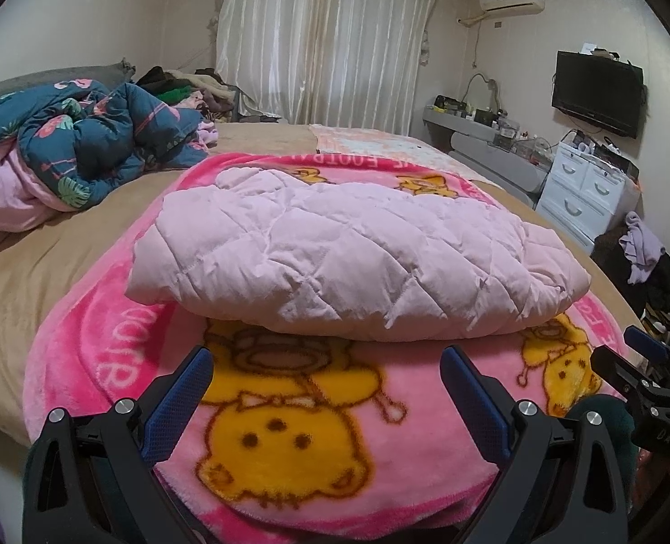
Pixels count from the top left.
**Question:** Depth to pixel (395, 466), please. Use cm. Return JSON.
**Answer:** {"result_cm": 19.2}

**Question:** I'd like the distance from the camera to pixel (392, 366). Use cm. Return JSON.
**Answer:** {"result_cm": 26.7}

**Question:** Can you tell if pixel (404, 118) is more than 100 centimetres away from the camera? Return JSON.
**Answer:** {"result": true}

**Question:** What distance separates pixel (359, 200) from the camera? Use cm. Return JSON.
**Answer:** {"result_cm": 32.5}

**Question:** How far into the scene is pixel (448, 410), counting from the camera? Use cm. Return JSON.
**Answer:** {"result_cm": 23.3}

